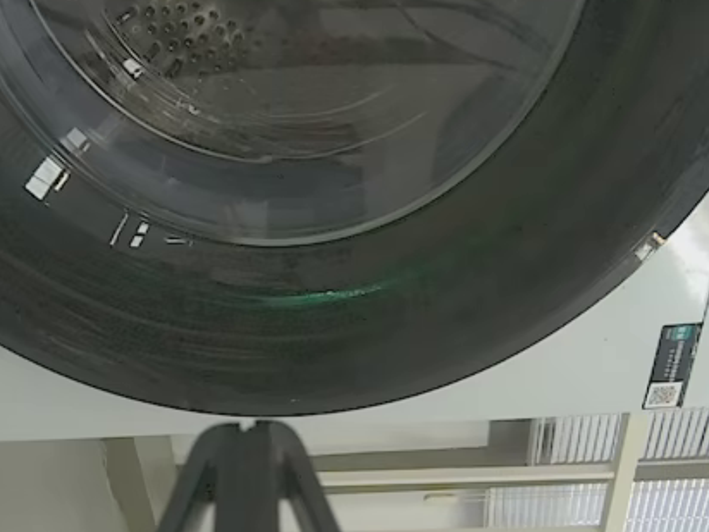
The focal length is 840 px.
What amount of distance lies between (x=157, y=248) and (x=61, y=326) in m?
0.074

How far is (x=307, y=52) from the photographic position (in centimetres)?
46.4

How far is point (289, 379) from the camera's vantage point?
47.0 centimetres

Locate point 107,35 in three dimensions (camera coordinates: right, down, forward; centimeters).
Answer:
(-13.2, -12.4, 45.5)

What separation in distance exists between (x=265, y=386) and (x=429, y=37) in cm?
20.7

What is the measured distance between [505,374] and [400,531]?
151.3cm

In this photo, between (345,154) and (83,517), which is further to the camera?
(83,517)

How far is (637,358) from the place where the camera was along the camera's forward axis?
520 millimetres

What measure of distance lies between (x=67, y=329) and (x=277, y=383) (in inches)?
4.73

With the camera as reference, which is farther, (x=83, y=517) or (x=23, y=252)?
(x=83, y=517)

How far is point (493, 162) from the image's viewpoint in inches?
18.24

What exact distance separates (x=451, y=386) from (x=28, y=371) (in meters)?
0.258

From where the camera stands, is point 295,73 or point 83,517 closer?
point 295,73

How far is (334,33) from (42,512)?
3.564ft

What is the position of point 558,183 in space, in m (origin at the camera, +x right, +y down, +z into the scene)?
(0.104, -0.041, 0.446)

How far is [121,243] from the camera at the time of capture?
0.475 metres

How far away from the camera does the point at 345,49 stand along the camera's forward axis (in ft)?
1.516

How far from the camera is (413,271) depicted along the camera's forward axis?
47.8cm

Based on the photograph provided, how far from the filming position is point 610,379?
0.520 meters

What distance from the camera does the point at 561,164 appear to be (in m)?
0.445

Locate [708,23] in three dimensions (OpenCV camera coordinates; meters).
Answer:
(0.154, -0.105, 0.391)
